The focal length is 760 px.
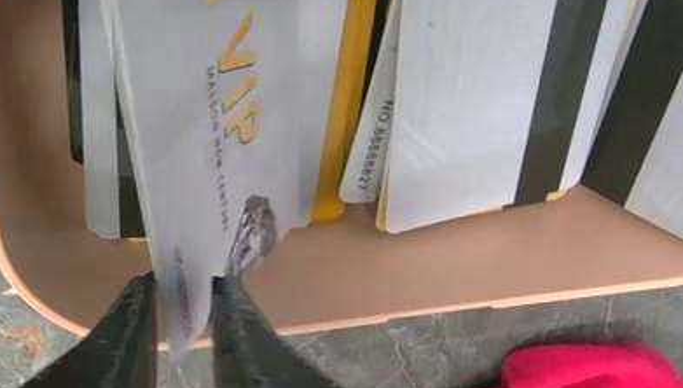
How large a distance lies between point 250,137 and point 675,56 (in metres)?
0.098

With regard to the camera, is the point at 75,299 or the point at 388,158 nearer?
the point at 75,299

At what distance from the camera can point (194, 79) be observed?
130mm

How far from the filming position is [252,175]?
0.526ft

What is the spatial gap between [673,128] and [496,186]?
0.132 ft

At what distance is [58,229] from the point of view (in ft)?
0.536

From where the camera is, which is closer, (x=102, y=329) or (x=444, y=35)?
(x=102, y=329)

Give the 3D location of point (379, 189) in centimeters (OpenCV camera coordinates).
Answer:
(0.8, -0.1, 19.0)

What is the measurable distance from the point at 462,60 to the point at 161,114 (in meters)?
0.073

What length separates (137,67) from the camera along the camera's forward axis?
114mm

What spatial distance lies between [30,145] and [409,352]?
0.495ft

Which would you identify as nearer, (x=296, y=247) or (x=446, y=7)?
(x=446, y=7)

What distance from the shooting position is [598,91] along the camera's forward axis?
0.192 metres

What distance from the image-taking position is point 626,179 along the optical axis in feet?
0.670

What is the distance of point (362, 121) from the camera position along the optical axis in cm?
17.7

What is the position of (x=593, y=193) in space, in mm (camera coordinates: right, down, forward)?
(64, 0, 215)

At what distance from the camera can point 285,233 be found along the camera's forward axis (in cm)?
18.9

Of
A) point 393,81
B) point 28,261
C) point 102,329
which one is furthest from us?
point 393,81

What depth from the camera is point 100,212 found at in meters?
0.174

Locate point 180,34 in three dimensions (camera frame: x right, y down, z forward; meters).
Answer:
(-0.027, -0.027, 0.123)

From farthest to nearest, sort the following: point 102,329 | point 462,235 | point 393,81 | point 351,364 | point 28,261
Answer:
point 351,364, point 462,235, point 393,81, point 28,261, point 102,329

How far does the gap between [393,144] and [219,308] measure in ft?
0.226
